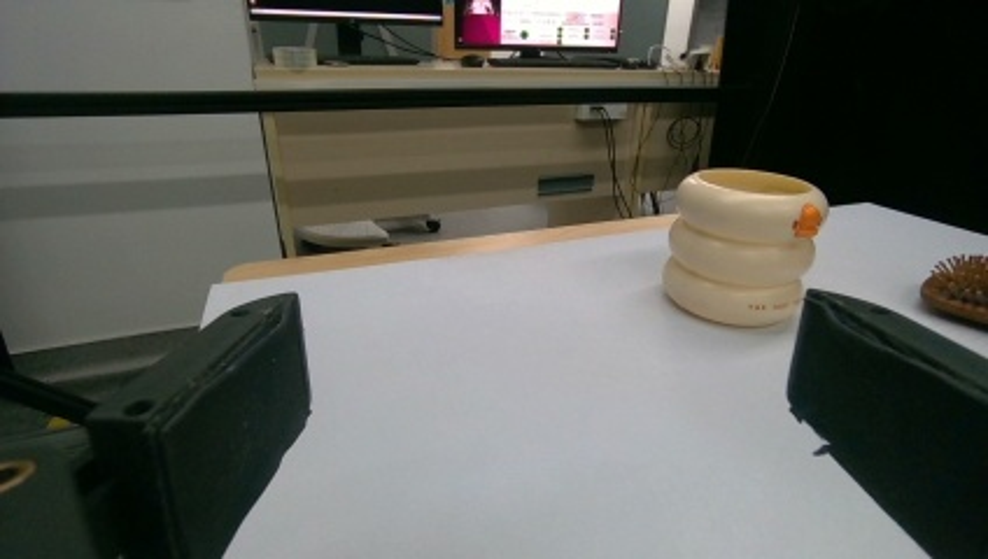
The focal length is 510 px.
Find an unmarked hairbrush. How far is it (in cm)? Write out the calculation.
Location: (956, 285)
Endpoints: (954, 257), (954, 315)
Span in the image = 315 - 257 = 58 px
Actual span ≈ 4.5 cm
Depth = focal length × actual span / span in the image = 510 × 4.5 / 58 = 39.6 cm
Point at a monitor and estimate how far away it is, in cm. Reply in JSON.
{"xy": [525, 26], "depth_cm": 175.0}
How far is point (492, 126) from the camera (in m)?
1.522
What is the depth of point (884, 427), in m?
0.071
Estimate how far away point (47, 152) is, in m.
1.137
